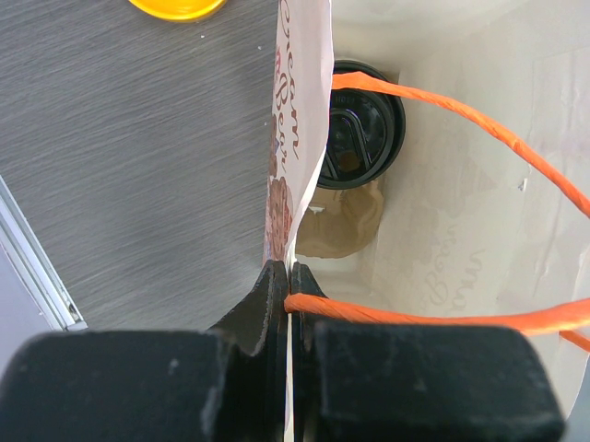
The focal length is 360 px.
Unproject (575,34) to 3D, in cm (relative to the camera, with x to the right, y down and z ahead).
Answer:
(14.6, -9.8, 18.7)

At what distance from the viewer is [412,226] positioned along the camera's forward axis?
0.314 metres

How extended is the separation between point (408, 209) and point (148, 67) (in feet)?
0.931

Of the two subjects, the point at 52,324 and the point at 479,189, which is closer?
the point at 479,189

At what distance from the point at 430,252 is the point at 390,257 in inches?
2.62

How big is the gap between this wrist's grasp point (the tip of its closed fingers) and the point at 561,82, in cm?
18.1

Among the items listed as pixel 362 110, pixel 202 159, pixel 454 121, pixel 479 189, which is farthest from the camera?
pixel 202 159

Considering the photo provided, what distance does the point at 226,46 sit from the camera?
353 mm

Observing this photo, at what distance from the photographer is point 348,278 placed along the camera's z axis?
15.80 inches

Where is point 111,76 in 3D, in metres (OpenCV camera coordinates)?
(-0.181, -0.143, 0.351)

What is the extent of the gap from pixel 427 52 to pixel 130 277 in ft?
1.191

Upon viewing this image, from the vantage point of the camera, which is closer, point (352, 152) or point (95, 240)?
point (352, 152)

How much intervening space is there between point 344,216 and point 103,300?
279 millimetres

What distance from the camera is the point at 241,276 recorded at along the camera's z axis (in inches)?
15.78

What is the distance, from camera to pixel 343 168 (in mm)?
334

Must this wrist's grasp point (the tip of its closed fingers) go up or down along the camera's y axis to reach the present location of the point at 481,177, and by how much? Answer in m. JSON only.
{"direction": "up", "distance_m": 0.049}

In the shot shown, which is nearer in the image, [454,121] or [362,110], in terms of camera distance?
[454,121]

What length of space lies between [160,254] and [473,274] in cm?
30.4

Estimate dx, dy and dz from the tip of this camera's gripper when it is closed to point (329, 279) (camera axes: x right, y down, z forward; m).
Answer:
(0.041, 0.044, 0.252)

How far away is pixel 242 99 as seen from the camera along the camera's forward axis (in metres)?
0.364

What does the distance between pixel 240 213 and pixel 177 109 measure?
0.122 metres

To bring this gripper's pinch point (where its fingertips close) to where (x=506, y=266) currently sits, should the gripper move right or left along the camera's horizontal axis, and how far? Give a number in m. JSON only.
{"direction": "right", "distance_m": 0.131}

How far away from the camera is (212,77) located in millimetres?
358

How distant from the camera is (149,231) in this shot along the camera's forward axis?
1.261ft

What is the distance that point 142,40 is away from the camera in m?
0.347

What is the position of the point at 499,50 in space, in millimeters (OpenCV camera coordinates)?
(128, -109, 225)

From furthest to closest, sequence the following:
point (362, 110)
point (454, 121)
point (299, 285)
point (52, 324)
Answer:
point (52, 324) → point (362, 110) → point (454, 121) → point (299, 285)
